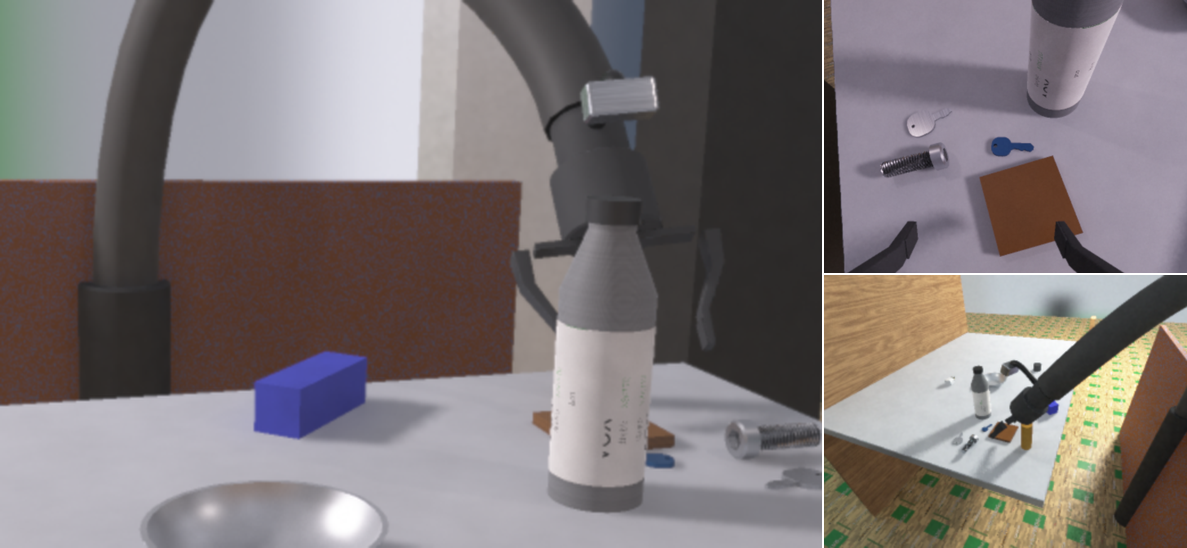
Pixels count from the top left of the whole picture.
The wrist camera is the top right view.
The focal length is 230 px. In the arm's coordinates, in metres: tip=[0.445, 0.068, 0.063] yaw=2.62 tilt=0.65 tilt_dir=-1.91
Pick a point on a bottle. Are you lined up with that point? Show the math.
Bottle: at (1069, 32)
Where the gripper would land if it went straight down: (993, 233)
Error right in the picture: about 0.056 m
Error up in the picture: about 0.108 m
Picture right, in the arm's axes = (cos(yaw), sin(yaw)) = (cos(2.62), sin(2.62)) = (-0.867, 0.498)
Picture up, in the arm's axes = (-sin(yaw), cos(yaw)) = (-0.498, -0.867)
Move = error right * picture right + error up * picture up = 0.056 * (-0.867, 0.498) + 0.108 * (-0.498, -0.867) = (-0.102, -0.066) m
New position = tip + move = (0.445, 0.068) + (-0.102, -0.066) = (0.343, 0.002) m
Length of the move = sqrt((-0.102)^2 + (-0.066)^2) = 0.121 m
Lined up (within 0.02 m)? 0.121 >= 0.02, so no
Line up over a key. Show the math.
Key: at (1008, 146)
Where the gripper would land if it went straight down: (993, 233)
Error right in the picture: about 0.014 m
Error up in the picture: about 0.077 m
Picture right, in the arm's axes = (cos(yaw), sin(yaw)) = (cos(2.62), sin(2.62)) = (-0.867, 0.498)
Picture up, in the arm's axes = (-sin(yaw), cos(yaw)) = (-0.498, -0.867)
Move = error right * picture right + error up * picture up = 0.014 * (-0.867, 0.498) + 0.077 * (-0.498, -0.867) = (-0.050, -0.060) m
New position = tip + move = (0.445, 0.068) + (-0.050, -0.060) = (0.395, 0.008) m
Length of the move = sqrt((-0.050)^2 + (-0.060)^2) = 0.078 m
Lined up before the move (within 0.02 m)? 0.078 >= 0.02, so no
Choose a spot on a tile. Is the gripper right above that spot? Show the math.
Tile: at (1027, 205)
Where the gripper would land if it went straight down: (993, 233)
Error right in the picture: about 0.029 m
Error up in the picture: about 0.021 m
Picture right, in the arm's axes = (cos(yaw), sin(yaw)) = (cos(2.62), sin(2.62)) = (-0.867, 0.498)
Picture up, in the arm's axes = (-sin(yaw), cos(yaw)) = (-0.498, -0.867)
Move = error right * picture right + error up * picture up = 0.029 * (-0.867, 0.498) + 0.021 * (-0.498, -0.867) = (-0.036, -0.004) m
New position = tip + move = (0.445, 0.068) + (-0.036, -0.004) = (0.409, 0.064) m
Length of the move = sqrt((-0.036)^2 + (-0.004)^2) = 0.036 m
Lined up (within 0.02 m)? 0.036 >= 0.02, so no
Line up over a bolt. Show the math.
Bolt: at (917, 161)
Where the gripper would land if it went straight down: (993, 233)
Error right in the picture: about -0.067 m
Error up in the picture: about 0.061 m
Picture right, in the arm's axes = (cos(yaw), sin(yaw)) = (cos(2.62), sin(2.62)) = (-0.867, 0.498)
Picture up, in the arm's axes = (-sin(yaw), cos(yaw)) = (-0.498, -0.867)
Move = error right * picture right + error up * picture up = -0.067 * (-0.867, 0.498) + 0.061 * (-0.498, -0.867) = (0.028, -0.086) m
New position = tip + move = (0.445, 0.068) + (0.028, -0.086) = (0.473, -0.018) m
Length of the move = sqrt(0.028^2 + (-0.086)^2) = 0.090 m
Lined up before the move (within 0.02 m)? 0.090 >= 0.02, so no
